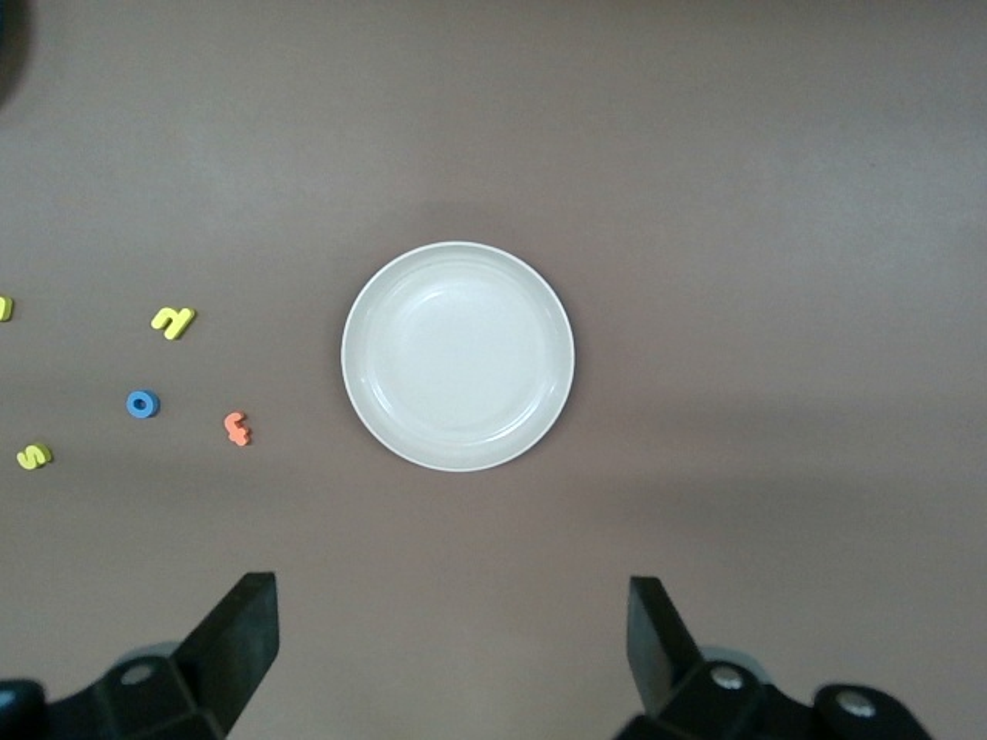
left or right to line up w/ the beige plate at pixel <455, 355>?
left
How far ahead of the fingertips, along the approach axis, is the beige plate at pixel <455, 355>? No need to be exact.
roughly 37 centimetres
